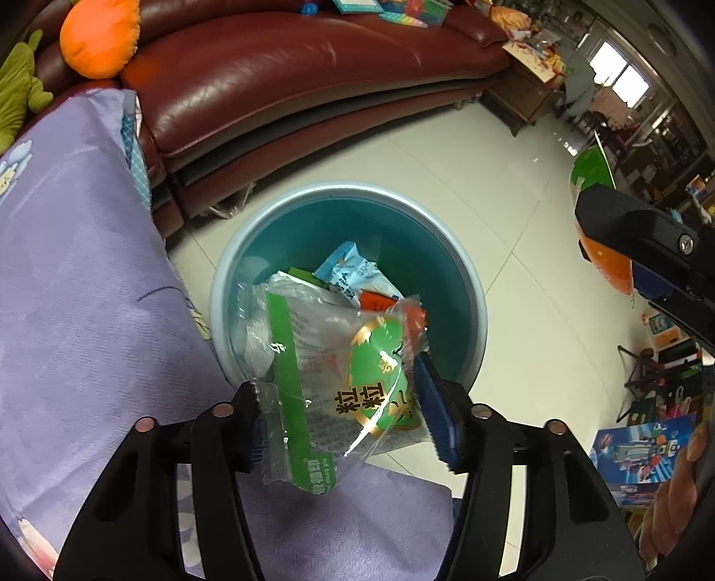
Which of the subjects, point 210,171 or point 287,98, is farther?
point 210,171

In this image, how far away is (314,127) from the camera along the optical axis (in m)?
0.582

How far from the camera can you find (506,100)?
117.4 cm

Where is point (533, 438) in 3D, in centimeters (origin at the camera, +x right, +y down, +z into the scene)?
(5.7, 4.6, 6.2)

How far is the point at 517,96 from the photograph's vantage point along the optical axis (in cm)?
109.6

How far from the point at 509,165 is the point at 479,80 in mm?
478

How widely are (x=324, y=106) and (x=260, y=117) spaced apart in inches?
7.44

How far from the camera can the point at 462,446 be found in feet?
0.213

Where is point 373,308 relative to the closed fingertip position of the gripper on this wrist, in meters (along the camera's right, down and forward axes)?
(0.023, -0.018, 0.129)

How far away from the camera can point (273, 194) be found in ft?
2.467

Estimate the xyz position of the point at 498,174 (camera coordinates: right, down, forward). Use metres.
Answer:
(0.693, -0.539, 1.064)

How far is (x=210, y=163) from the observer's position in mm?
442

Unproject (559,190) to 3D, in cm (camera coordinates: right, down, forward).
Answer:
(127.4, -61.0, 122.4)

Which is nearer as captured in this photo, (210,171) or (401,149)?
(210,171)

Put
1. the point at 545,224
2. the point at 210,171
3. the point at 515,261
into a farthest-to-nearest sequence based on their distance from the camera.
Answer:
the point at 545,224 > the point at 515,261 > the point at 210,171

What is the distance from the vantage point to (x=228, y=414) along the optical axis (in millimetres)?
73

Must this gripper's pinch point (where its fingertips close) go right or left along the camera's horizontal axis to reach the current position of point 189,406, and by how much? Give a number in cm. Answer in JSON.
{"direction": "left", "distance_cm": 7.6}

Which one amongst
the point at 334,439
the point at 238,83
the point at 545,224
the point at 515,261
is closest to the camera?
the point at 334,439

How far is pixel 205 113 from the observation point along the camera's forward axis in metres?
0.331

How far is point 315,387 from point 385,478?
0.458 ft

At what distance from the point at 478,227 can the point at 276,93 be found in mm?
783

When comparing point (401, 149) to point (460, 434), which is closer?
point (460, 434)

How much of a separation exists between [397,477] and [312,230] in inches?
9.48

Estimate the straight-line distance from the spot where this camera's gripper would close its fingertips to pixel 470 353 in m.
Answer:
0.142

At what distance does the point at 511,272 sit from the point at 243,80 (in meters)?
0.958

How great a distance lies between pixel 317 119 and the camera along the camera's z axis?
0.564 metres

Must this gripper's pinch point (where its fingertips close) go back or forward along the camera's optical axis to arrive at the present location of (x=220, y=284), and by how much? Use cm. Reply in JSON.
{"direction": "forward", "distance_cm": 5.9}
